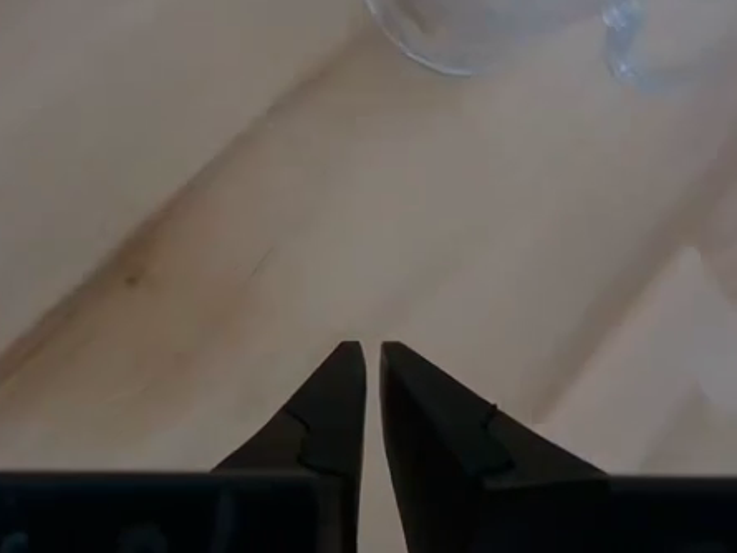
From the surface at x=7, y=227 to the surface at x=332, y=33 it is 0.11 meters.
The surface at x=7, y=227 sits 0.13 meters from the camera.
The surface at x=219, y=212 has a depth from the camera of 0.15 meters.
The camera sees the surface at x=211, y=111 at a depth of 0.15 meters.
